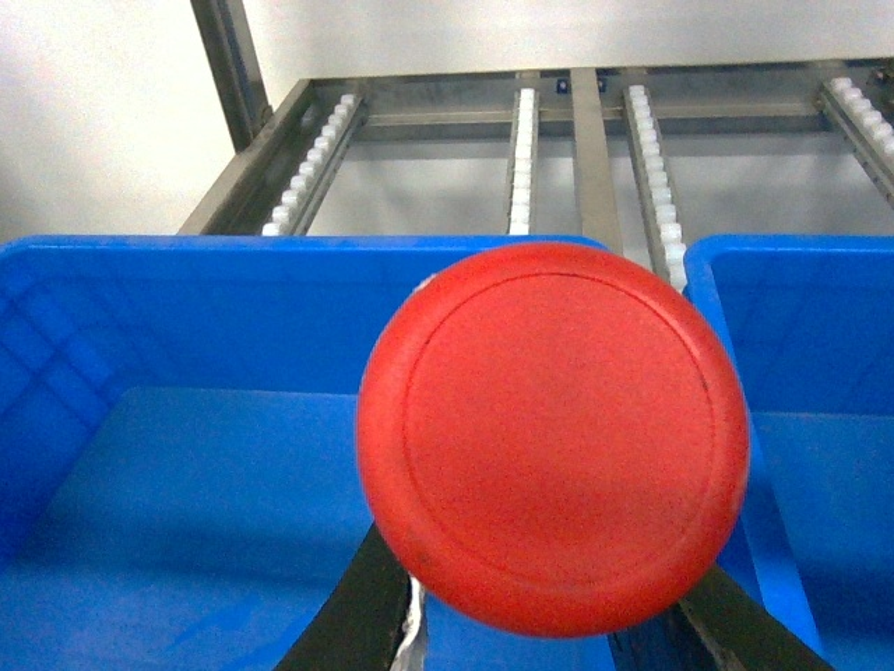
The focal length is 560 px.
Operator: how wide would u say the red button at (552, 436) is
I need it in centimeters. Answer in JSON.
Robot: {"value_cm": 4.4}
